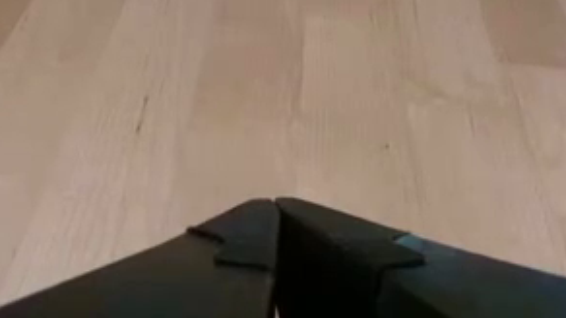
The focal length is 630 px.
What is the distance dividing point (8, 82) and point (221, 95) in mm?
98

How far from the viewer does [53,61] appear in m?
0.289

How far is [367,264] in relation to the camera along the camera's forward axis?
0.233ft

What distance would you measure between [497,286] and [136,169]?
0.201 metres

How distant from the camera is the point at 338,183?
25.7cm

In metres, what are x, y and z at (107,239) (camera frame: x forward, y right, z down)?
(0.223, -0.063, 0.029)

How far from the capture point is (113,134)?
260mm

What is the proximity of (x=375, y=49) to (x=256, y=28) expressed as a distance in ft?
0.204

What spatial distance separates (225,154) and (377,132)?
0.225 feet

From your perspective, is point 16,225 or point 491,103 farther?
point 491,103

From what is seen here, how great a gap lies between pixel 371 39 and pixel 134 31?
0.405 feet

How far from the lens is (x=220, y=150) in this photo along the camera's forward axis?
26.1cm

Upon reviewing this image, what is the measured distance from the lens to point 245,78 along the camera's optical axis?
29.7cm

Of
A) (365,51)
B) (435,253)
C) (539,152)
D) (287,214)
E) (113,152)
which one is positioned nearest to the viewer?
(435,253)

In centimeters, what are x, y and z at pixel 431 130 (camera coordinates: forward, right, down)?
(28.7, 6.5, -1.3)

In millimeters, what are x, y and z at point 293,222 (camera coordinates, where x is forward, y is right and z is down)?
(92, 1, 9)

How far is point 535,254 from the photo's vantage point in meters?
0.244

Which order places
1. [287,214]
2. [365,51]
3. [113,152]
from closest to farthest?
[287,214], [113,152], [365,51]

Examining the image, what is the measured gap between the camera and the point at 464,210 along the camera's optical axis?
0.838ft

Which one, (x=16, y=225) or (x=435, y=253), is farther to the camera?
(x=16, y=225)

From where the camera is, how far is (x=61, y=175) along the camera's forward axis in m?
0.240

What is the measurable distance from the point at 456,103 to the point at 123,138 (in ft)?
0.510
